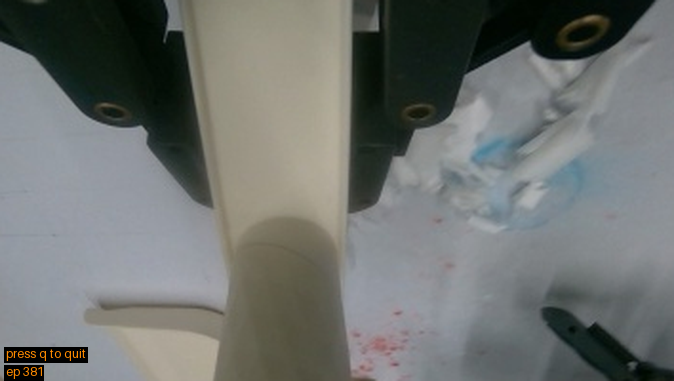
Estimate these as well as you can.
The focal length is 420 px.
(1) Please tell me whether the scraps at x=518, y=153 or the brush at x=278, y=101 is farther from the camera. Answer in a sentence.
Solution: As for the scraps at x=518, y=153 and the brush at x=278, y=101, the farther away is the scraps.
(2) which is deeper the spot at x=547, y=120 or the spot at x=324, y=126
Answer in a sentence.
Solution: Measured from the camera, the farther of the spot at x=547, y=120 and the spot at x=324, y=126 is the spot at x=547, y=120.
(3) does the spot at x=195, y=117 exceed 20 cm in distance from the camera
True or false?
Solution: False.
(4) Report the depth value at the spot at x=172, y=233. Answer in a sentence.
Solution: The photo places the spot at x=172, y=233 at a depth of 21.2 cm.
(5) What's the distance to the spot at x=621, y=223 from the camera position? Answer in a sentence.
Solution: The photo places the spot at x=621, y=223 at a depth of 17.8 cm.
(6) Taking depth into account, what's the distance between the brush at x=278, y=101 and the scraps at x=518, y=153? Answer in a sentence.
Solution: As the crow flies, the brush at x=278, y=101 to the scraps at x=518, y=153 is 12.0 cm.
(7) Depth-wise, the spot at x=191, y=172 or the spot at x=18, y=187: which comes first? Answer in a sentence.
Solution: Between the spot at x=191, y=172 and the spot at x=18, y=187, the one that comes first in depth is the spot at x=191, y=172.
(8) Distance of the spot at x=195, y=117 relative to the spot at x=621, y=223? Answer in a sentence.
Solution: The Euclidean distance from the spot at x=621, y=223 to the spot at x=195, y=117 measures 18.0 cm.
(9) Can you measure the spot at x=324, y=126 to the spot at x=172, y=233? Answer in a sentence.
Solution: The Euclidean distance from the spot at x=324, y=126 to the spot at x=172, y=233 measures 16.1 cm.
